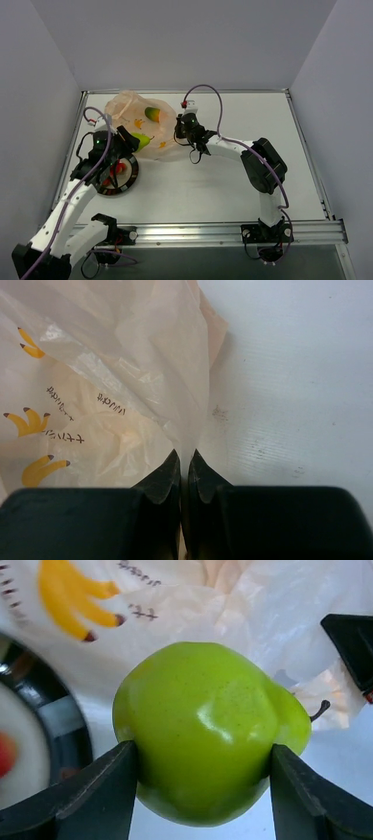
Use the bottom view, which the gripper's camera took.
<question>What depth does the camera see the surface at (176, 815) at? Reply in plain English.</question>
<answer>Approximately 14.4 cm.</answer>
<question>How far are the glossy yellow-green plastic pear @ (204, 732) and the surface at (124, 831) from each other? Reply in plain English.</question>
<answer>It's about 4.3 cm.</answer>
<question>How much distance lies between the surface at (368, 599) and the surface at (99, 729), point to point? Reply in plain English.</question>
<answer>It's about 25.0 cm.</answer>
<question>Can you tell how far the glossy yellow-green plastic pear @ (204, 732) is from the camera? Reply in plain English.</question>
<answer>About 13.2 cm from the camera.</answer>
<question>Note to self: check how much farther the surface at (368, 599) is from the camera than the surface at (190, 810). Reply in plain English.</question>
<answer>The surface at (368, 599) is 15.2 cm farther back.</answer>
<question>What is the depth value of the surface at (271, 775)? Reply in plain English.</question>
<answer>The surface at (271, 775) sits about 13.7 cm away.</answer>
